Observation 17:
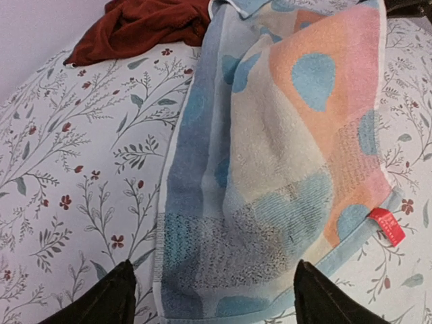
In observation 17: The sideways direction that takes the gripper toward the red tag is right.
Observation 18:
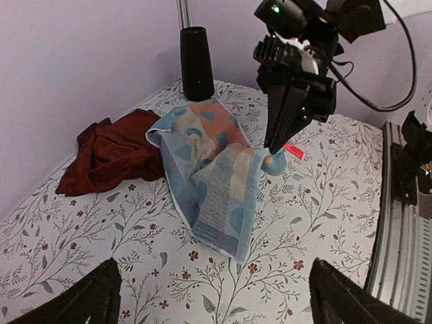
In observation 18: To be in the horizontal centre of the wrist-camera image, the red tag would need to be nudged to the left.
